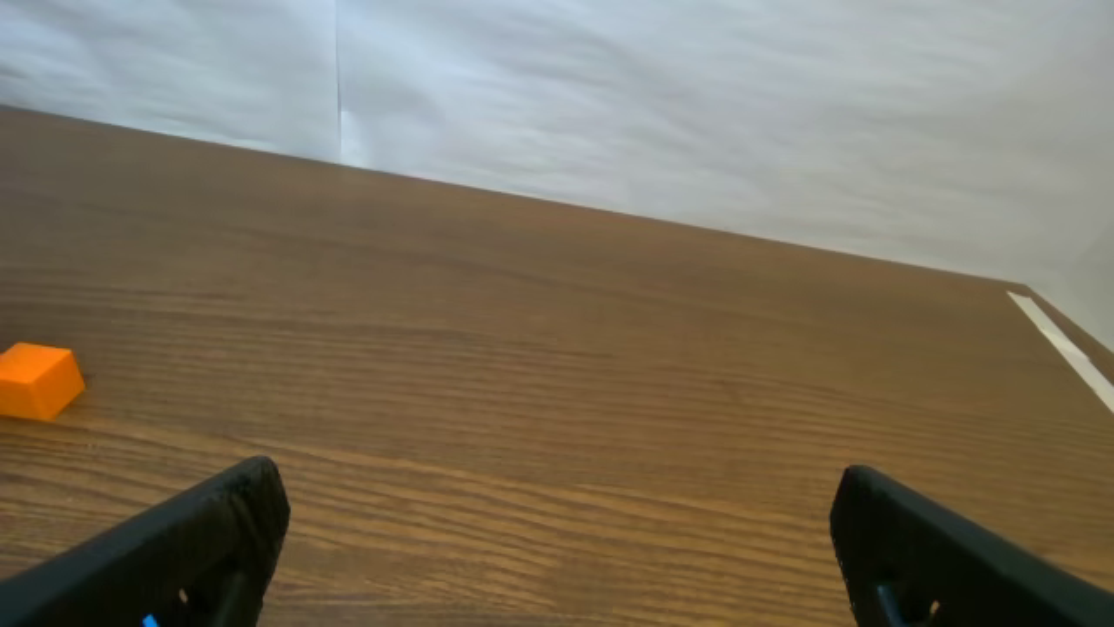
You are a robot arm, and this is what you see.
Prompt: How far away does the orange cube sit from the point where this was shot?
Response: 0.273 metres.

